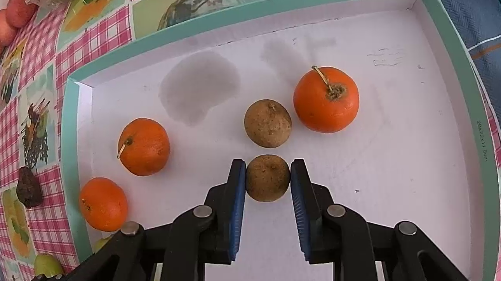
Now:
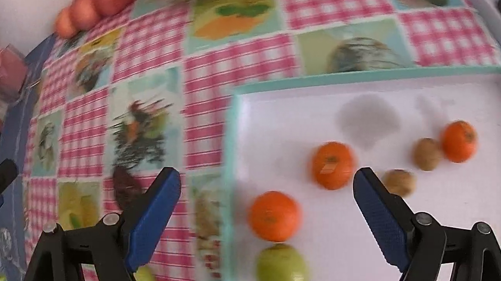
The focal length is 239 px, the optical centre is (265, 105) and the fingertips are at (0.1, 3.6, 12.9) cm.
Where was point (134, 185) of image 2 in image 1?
[34, 184]
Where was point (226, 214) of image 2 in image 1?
[69, 203]
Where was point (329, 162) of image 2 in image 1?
[126, 144]
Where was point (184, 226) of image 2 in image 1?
[66, 216]
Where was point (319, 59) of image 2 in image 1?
[151, 25]
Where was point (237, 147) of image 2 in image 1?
[77, 136]
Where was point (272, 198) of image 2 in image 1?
[91, 185]
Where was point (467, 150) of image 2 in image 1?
[332, 112]
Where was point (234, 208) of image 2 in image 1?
[79, 197]
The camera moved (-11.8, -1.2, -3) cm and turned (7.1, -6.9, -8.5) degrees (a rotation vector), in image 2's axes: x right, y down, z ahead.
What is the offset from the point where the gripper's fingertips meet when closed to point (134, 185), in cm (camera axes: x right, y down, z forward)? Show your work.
In image 1: (34, 184)
Lens distortion: too large to triangulate
Depth ≈ 19.7 cm
Right of the camera ≈ -12.7 cm
Down from the camera ≈ 7.8 cm
From the fingertips = (right, down, depth) − fingertips = (-12.7, 7.8, 19.7) − (0.1, 3.6, 12.9) = (-12.8, 4.2, 6.8) cm
Between the fingers? no
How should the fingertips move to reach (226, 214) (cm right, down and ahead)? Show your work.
In image 1: (69, 203)
Lens distortion: too large to triangulate
Depth ≈ 16.6 cm
Right of the camera ≈ -2.9 cm
Down from the camera ≈ 8.3 cm
From the fingertips = (right, down, depth) − fingertips = (-2.9, 8.3, 16.6) − (0.1, 3.6, 12.9) = (-3.0, 4.7, 3.7) cm
Between the fingers? no
